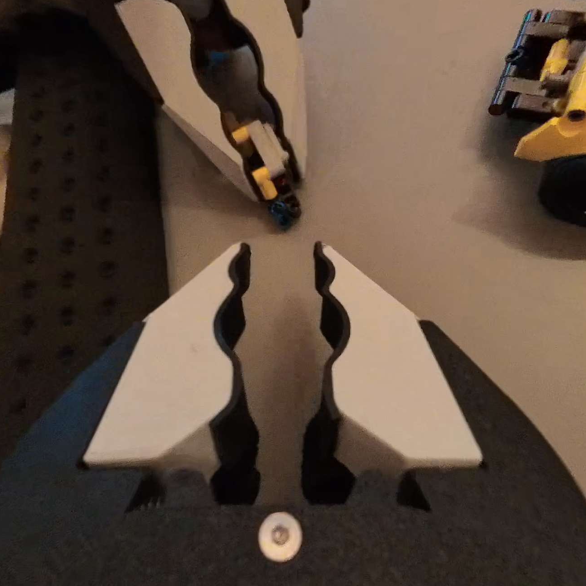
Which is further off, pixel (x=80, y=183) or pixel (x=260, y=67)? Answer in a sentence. I think pixel (x=80, y=183).
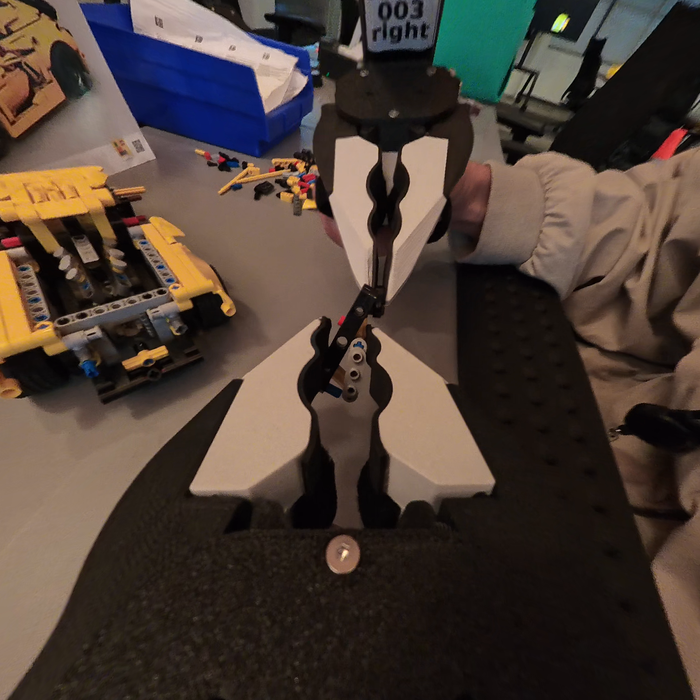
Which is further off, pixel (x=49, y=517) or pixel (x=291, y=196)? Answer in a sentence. I think pixel (x=291, y=196).
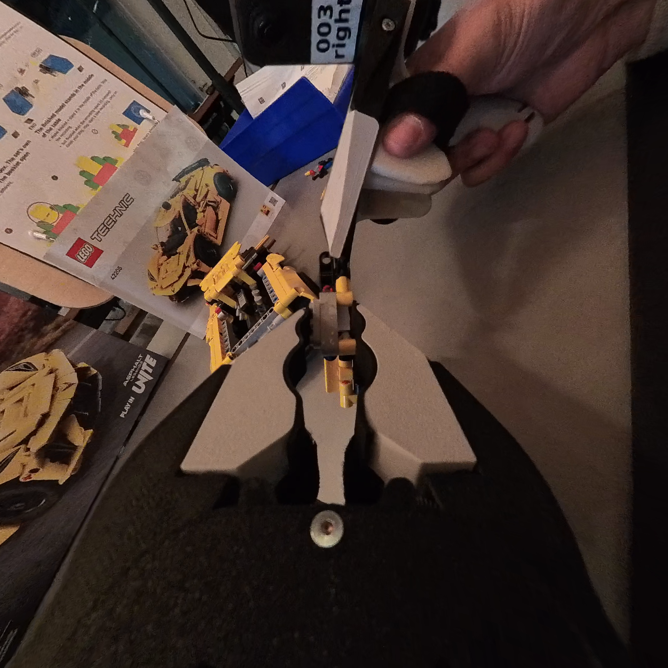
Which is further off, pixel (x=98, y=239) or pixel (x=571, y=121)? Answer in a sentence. I think pixel (x=98, y=239).
